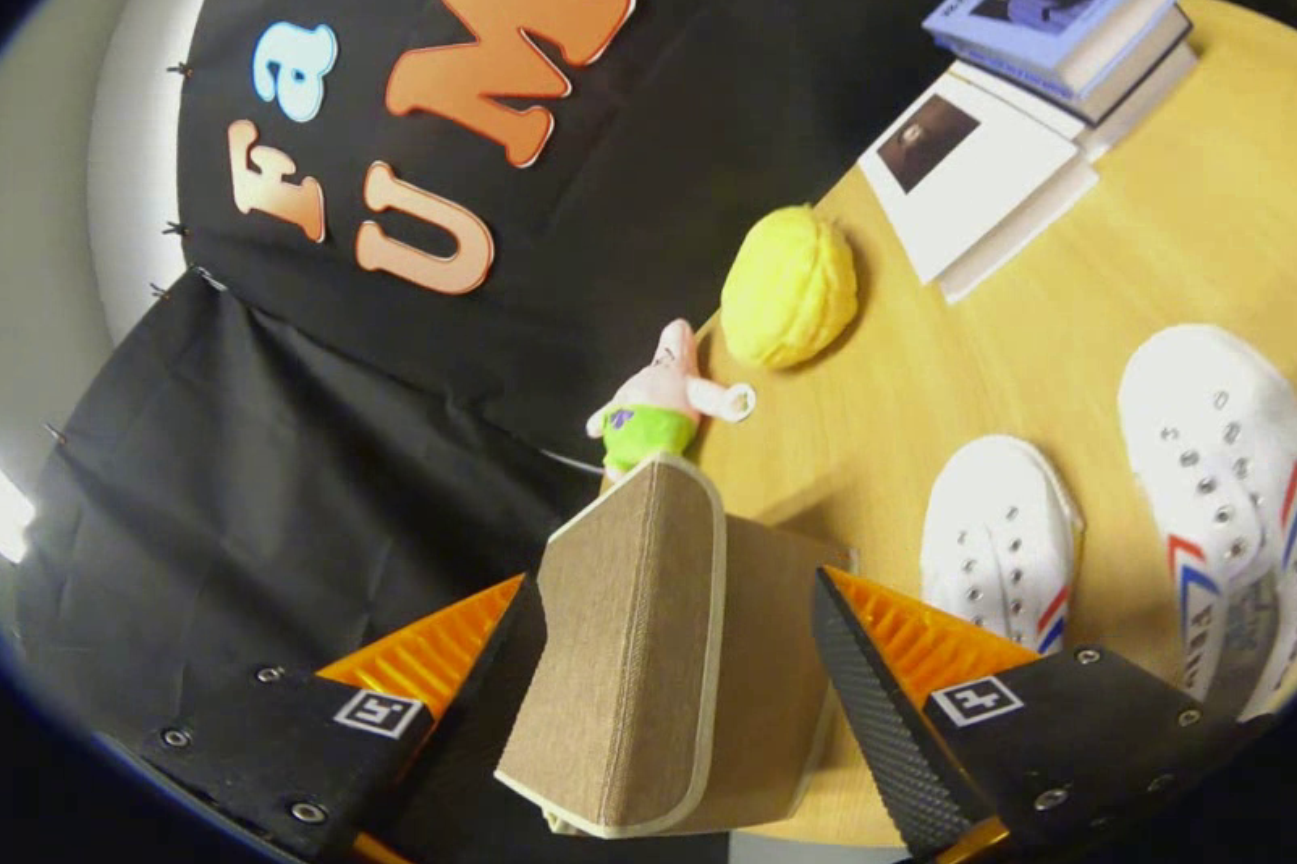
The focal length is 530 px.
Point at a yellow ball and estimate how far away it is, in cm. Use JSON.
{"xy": [785, 304], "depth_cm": 44.7}
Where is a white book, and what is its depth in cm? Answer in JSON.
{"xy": [972, 172], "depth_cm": 35.6}
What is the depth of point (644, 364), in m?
1.057
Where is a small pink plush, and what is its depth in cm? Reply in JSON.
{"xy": [663, 402], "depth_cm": 61.1}
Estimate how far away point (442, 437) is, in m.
1.106
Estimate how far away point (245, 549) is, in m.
0.708
